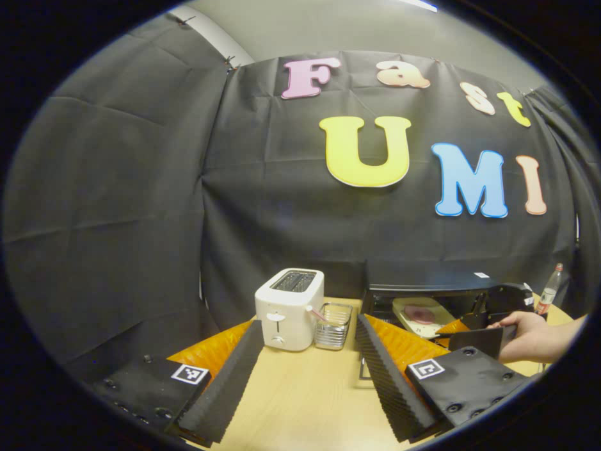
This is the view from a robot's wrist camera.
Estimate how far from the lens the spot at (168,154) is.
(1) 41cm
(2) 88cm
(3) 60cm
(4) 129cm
3
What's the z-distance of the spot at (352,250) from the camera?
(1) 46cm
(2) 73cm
2
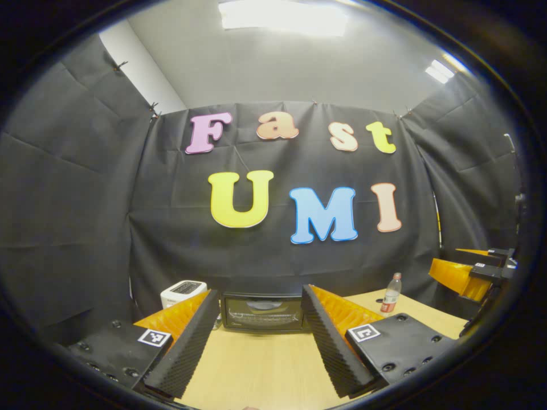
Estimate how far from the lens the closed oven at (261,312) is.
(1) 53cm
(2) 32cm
1
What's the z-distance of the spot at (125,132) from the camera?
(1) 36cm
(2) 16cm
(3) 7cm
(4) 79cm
4
